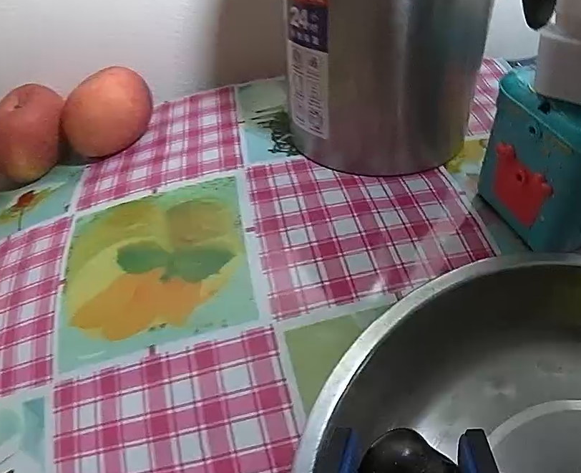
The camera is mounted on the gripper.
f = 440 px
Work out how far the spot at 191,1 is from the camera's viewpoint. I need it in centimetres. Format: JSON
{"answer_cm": 32.6}
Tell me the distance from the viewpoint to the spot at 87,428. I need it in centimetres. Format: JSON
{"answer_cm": 18.0}
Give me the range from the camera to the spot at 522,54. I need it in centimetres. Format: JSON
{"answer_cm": 39.8}
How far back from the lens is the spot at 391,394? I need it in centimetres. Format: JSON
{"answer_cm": 15.7}
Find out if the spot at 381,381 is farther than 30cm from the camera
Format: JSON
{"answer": false}
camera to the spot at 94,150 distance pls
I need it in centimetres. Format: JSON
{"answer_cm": 31.6}
